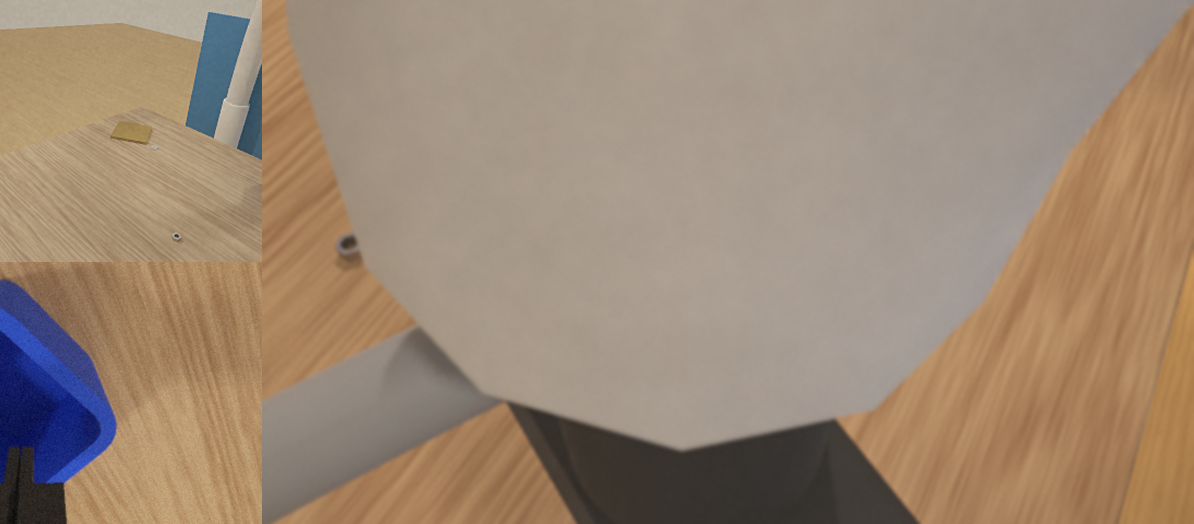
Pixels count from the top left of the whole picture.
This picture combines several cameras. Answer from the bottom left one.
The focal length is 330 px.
The real-world distance between pixel (88,389) and pixel (76,284) is approximately 85 millimetres.
Between pixel (183,326) and pixel (198,522), the one closer to the camera is pixel (183,326).
Of pixel (139,408) and pixel (76,284), the more distant from the viewpoint is pixel (139,408).
Looking through the camera, pixel (131,338) is about 230 millimetres away.
